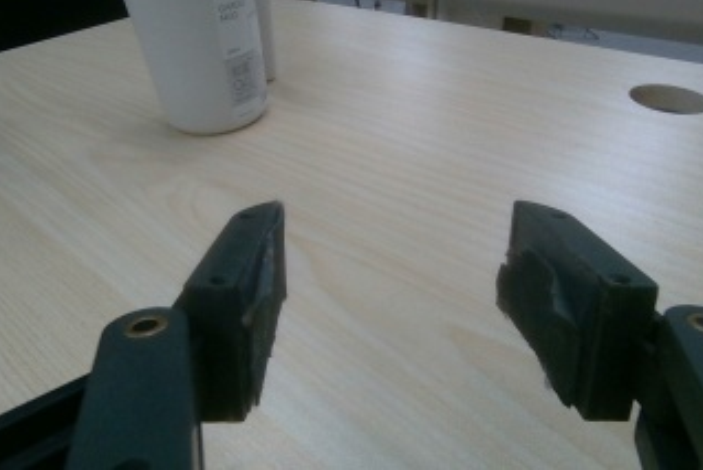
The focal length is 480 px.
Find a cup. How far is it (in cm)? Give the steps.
Position in the image: (190, 7)
Edges: (144, 50), (259, 34)
Size in pixels = √((259 - 144)² + (50 - 34)²) = 116 px
Real size ≈ 6.7 cm
Distance = focal length · real size / size in pixels = 480 · 6.7 / 116 = 27.7 cm
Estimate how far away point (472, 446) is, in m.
0.142
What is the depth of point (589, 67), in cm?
37.4
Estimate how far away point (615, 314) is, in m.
0.070
